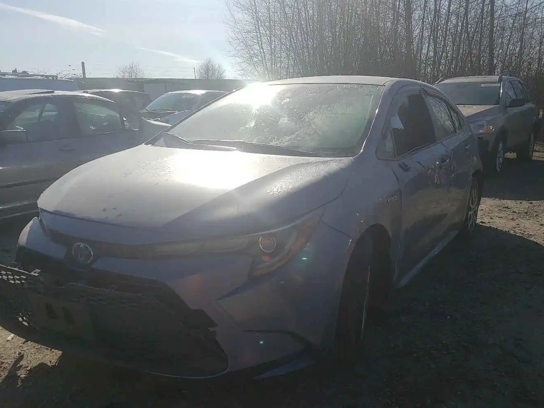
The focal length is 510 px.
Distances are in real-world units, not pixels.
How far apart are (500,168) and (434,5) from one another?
9.32 m

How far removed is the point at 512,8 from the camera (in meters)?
17.3

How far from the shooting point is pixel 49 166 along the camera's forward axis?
218 inches

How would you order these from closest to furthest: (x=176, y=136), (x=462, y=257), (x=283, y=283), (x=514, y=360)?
(x=283, y=283) → (x=514, y=360) → (x=176, y=136) → (x=462, y=257)

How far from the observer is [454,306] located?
11.7 ft

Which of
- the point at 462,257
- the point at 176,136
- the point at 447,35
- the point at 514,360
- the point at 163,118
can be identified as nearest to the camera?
the point at 514,360

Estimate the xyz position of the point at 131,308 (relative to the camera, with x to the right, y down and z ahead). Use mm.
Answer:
(-572, 423, 2080)

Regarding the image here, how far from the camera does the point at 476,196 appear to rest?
505 cm

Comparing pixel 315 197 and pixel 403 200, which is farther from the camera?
pixel 403 200

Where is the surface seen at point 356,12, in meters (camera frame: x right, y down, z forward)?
(2.45, -5.51, 14.91)

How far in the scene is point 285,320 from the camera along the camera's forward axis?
7.27ft

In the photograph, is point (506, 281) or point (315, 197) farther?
point (506, 281)

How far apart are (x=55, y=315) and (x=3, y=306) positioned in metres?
0.42

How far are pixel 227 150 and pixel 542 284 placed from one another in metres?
2.70

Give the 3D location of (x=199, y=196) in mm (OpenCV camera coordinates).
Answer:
(-341, -35, 2415)

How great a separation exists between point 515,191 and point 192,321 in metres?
7.06

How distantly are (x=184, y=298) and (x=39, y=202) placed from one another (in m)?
1.18

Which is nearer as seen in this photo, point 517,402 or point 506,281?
point 517,402

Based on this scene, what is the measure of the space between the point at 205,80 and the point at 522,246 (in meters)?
40.8

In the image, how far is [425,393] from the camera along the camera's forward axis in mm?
2523

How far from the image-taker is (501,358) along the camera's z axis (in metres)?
2.85

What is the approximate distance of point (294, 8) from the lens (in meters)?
15.9

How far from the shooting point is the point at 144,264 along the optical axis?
217cm
